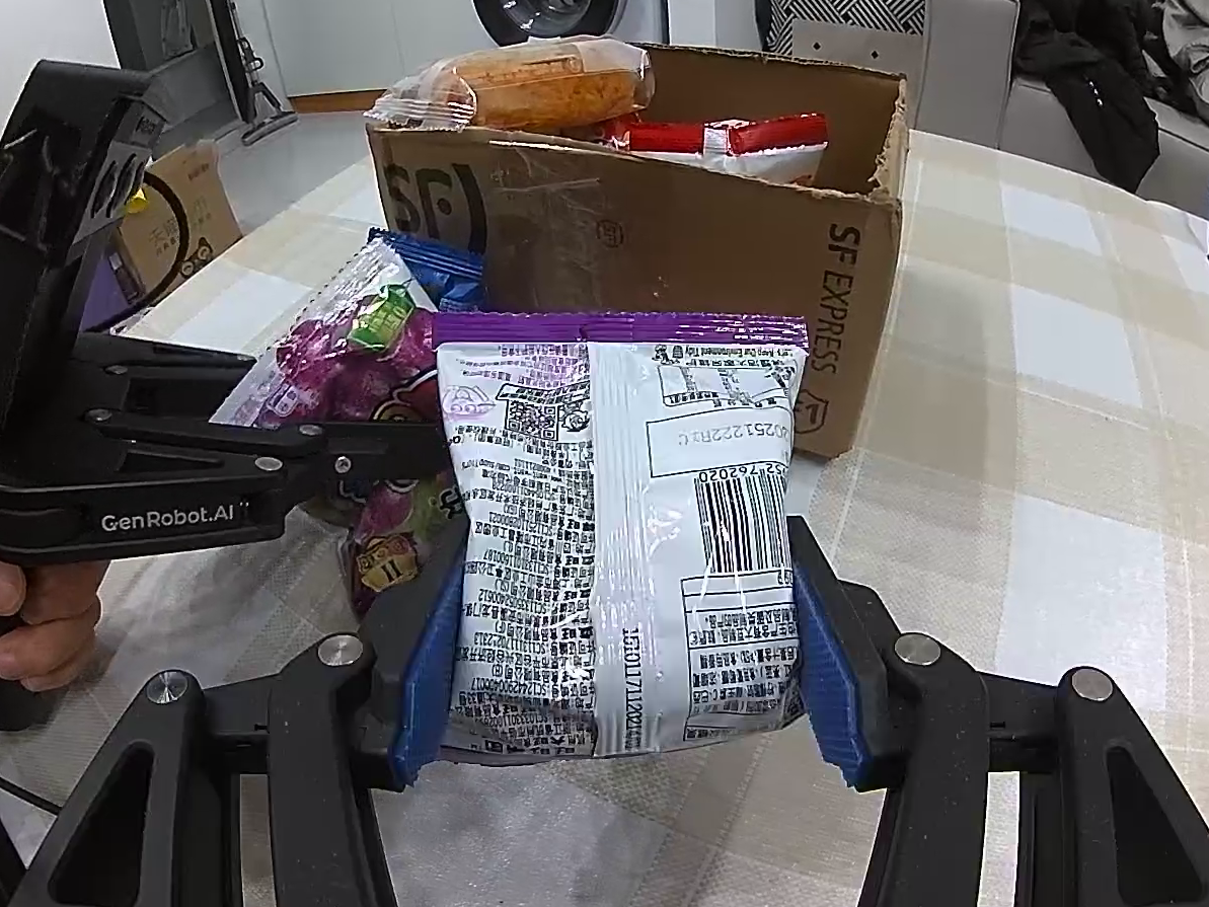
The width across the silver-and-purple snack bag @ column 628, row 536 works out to 6 cm.
